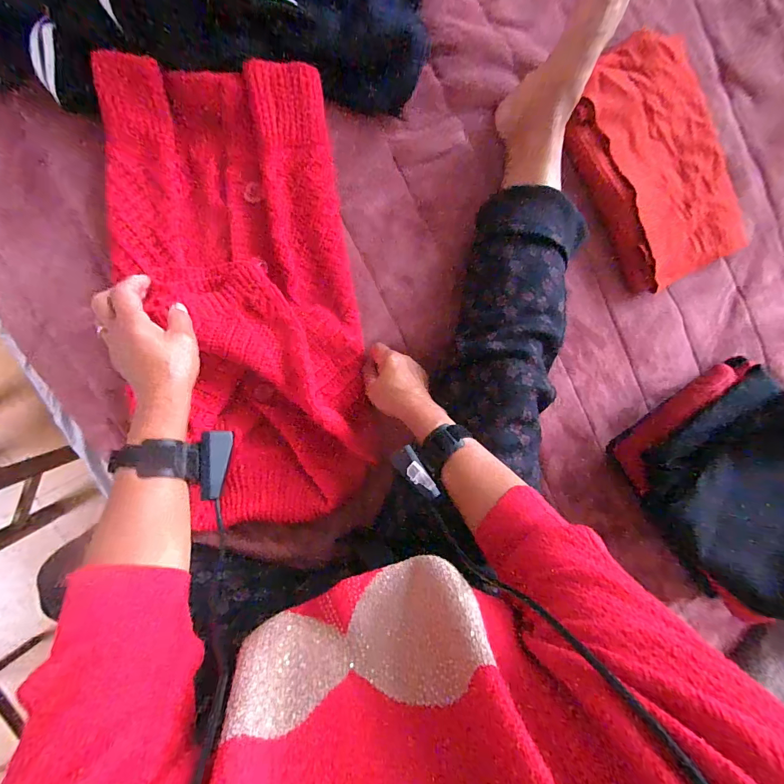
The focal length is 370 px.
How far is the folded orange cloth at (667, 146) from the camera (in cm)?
53.1
